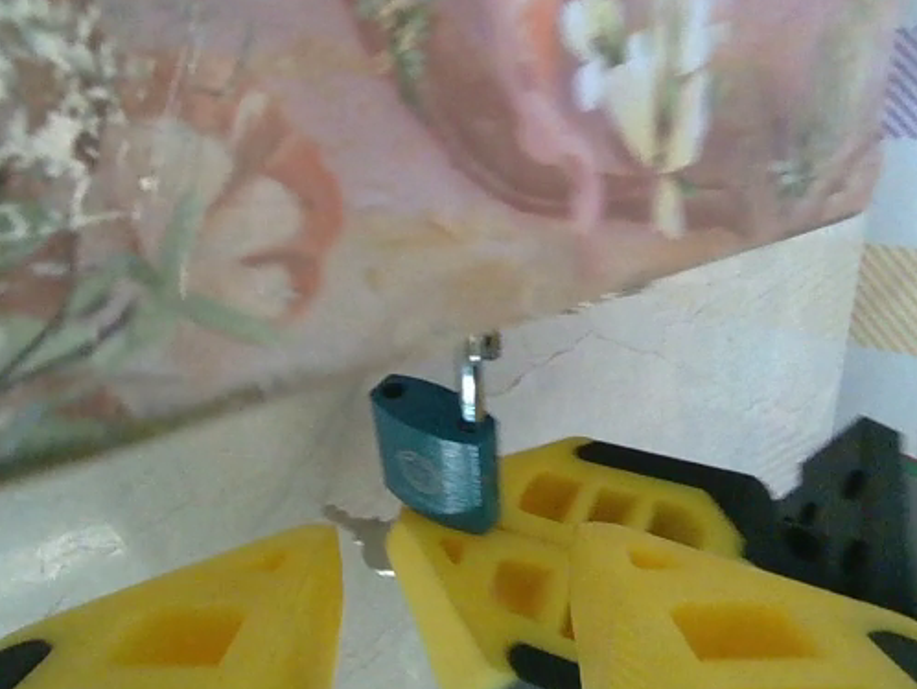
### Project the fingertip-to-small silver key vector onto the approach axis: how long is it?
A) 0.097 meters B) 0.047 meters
B

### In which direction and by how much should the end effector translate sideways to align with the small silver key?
left by 0.018 meters

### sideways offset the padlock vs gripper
left by 0.003 meters

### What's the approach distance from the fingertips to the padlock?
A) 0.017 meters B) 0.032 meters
B

